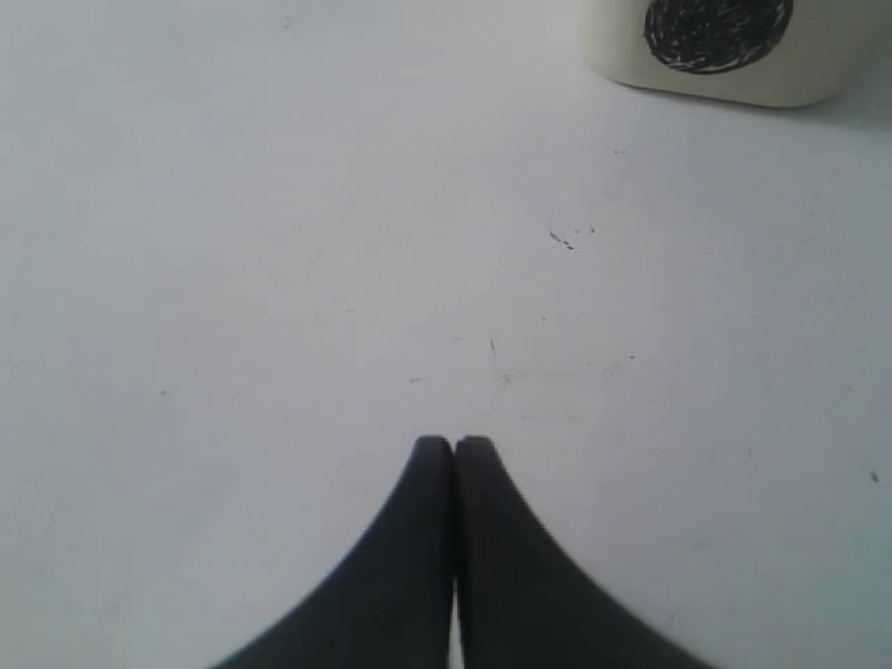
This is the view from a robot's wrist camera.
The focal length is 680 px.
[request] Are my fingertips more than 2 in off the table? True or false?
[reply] True
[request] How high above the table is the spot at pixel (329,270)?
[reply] 0.0 in
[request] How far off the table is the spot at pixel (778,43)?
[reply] 1.8 in
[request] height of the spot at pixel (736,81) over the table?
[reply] 0.8 in
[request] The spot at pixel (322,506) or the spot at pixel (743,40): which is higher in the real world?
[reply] The spot at pixel (743,40)
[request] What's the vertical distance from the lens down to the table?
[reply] 8.3 in
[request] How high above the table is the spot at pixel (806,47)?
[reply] 1.8 in
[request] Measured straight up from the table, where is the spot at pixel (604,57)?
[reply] 0.7 in
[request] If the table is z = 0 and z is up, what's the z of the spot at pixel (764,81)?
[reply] 0.9 in
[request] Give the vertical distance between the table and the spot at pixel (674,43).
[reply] 1.5 in
